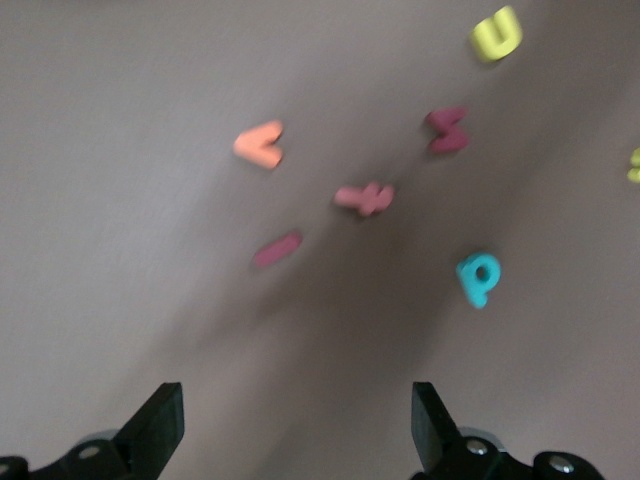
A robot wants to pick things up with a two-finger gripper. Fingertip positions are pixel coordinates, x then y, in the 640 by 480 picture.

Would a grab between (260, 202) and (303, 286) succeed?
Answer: Yes

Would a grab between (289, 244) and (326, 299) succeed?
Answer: No

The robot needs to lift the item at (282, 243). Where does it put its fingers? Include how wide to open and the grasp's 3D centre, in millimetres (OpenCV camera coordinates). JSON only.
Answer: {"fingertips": [[267, 228], [291, 265]], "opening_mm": 26, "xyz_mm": [-25, 2, 227]}

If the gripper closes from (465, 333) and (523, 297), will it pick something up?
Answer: No

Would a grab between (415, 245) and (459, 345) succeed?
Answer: No

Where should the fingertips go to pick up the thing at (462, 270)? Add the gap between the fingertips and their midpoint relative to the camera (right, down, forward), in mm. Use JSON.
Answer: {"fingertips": [[448, 294], [508, 260]], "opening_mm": 47, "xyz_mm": [102, 21, 252]}

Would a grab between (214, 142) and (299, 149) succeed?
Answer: Yes

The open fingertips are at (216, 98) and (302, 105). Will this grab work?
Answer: No

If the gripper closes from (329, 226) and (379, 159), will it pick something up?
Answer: Yes

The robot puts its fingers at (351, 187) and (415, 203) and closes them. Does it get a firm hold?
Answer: No

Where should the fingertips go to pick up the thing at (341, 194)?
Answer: [[358, 167], [366, 230]]

